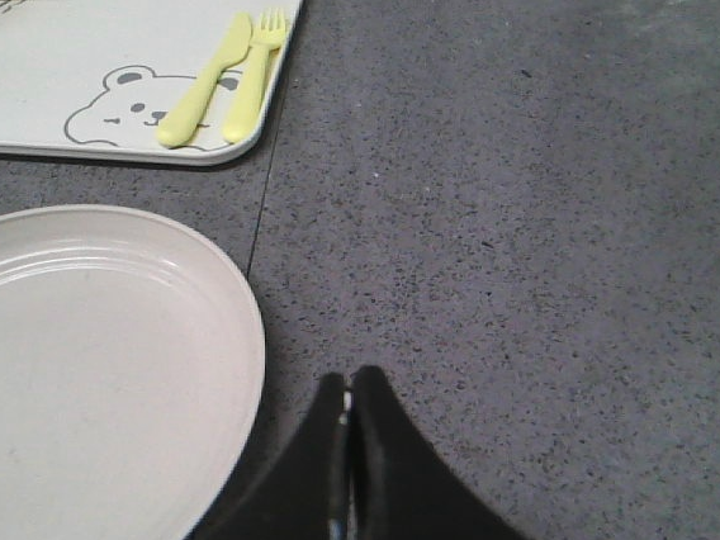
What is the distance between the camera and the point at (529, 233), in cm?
34.0
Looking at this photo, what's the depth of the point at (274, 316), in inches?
11.9
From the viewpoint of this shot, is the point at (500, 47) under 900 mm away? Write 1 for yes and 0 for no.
1
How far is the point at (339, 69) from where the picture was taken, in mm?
454
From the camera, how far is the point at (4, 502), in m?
0.240
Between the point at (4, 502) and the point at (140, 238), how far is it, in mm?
129
